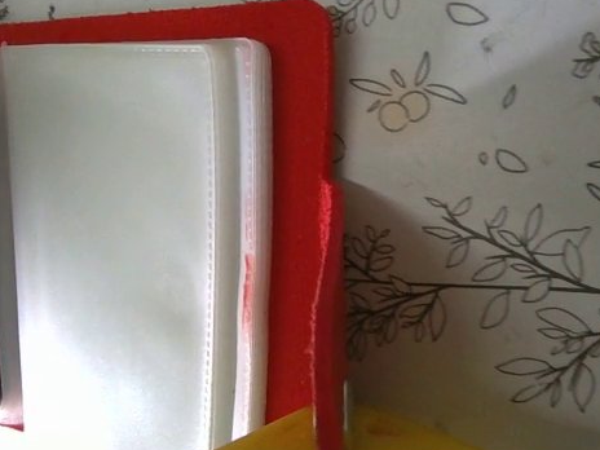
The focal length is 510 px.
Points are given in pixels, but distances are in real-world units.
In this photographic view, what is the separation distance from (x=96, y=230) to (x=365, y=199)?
0.06 metres

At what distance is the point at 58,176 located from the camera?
4.54 inches

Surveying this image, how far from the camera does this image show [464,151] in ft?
0.26

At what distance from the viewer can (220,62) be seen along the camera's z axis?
0.09 metres

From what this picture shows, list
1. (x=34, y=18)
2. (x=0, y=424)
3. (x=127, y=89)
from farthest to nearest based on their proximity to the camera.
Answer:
(x=0, y=424) → (x=34, y=18) → (x=127, y=89)

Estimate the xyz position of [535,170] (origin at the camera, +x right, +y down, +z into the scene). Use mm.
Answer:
(36, -8, 74)

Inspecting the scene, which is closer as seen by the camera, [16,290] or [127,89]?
[127,89]

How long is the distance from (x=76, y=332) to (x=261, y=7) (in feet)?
0.27

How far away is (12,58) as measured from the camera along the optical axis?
119 mm

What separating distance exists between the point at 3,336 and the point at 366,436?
105 mm

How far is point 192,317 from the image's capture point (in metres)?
0.10

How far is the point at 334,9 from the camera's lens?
0.09m

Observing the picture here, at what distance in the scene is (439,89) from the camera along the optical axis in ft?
0.26

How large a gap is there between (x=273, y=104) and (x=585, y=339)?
0.07 metres

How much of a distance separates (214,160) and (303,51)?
0.03 m

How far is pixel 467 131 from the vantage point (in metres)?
0.08

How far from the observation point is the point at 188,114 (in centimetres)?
9.6

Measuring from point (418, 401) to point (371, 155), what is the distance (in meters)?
0.04

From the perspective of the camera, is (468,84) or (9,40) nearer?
(468,84)

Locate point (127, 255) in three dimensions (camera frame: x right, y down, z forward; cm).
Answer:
(-3.6, 0.6, 10.8)

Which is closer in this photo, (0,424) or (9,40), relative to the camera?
(9,40)

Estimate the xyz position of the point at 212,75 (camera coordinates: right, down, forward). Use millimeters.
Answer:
(-15, -26, 91)

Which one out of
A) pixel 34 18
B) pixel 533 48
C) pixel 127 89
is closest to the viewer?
pixel 533 48
